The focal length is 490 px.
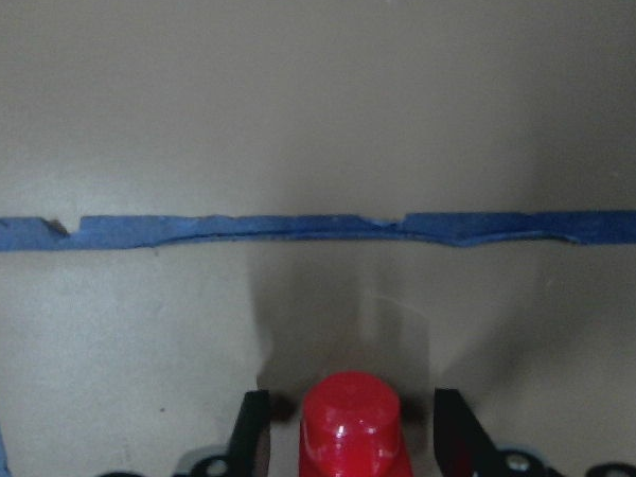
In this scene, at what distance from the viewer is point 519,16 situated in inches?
4.73

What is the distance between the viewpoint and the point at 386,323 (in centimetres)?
14.6

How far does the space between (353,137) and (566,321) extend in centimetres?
8.4

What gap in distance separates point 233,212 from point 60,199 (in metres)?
0.047

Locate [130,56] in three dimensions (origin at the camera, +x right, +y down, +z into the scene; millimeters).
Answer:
(-46, -45, 122)

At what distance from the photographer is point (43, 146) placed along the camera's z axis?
0.129 metres

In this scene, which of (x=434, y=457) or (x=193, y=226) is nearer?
(x=193, y=226)

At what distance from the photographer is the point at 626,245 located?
5.47 inches

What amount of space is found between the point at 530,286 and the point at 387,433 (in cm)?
5.8

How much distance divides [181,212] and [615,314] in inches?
5.08

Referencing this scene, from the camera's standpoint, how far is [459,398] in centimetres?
14.8

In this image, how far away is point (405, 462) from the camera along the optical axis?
0.134 meters

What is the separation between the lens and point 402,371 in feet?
0.495

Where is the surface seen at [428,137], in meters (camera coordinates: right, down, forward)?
(0.029, -0.026, 0.129)

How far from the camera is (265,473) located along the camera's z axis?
0.430 ft

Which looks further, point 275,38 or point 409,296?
point 409,296

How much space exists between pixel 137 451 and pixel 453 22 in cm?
15.7

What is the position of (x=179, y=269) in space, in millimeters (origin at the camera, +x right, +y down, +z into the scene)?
(-39, 9, 140)

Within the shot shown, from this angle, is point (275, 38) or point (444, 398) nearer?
point (275, 38)

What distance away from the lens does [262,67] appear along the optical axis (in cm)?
12.3

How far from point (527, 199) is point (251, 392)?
0.322 ft
